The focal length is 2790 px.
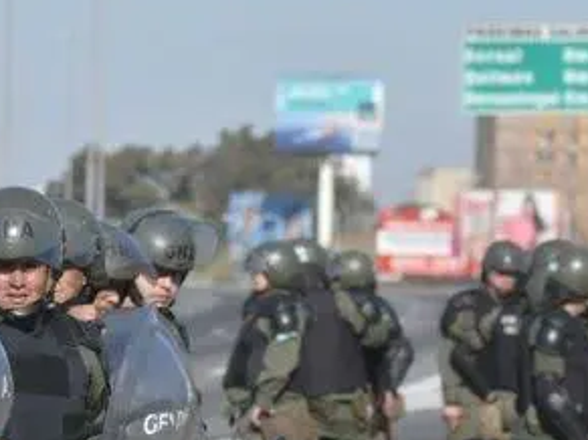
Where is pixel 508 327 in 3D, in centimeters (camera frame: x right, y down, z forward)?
(115, 58, 1502)

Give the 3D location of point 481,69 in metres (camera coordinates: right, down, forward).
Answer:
(3.51, -2.81, 52.42)

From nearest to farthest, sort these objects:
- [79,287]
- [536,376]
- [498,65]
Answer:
[79,287]
[536,376]
[498,65]

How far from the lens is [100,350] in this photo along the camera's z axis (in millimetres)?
7689

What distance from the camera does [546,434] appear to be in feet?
47.0

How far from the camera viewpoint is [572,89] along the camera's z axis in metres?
52.5

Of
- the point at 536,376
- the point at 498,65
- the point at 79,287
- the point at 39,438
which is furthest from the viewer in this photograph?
the point at 498,65

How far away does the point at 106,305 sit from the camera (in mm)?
9355

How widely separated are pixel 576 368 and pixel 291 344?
1.62m

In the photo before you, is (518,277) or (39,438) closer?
(39,438)

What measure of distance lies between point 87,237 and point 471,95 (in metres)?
43.8

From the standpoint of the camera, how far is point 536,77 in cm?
5236

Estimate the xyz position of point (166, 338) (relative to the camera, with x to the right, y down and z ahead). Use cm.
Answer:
(-35, 33, 770)

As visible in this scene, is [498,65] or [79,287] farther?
[498,65]

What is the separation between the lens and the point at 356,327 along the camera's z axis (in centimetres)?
1553

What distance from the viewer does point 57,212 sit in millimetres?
7880

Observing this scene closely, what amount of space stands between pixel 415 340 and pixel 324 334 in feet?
122

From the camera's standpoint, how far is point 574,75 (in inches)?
2066

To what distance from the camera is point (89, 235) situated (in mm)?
8764

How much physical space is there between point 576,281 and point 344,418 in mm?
1772

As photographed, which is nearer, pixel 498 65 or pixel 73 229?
pixel 73 229

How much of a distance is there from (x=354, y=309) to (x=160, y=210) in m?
5.04

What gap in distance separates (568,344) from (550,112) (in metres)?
39.0
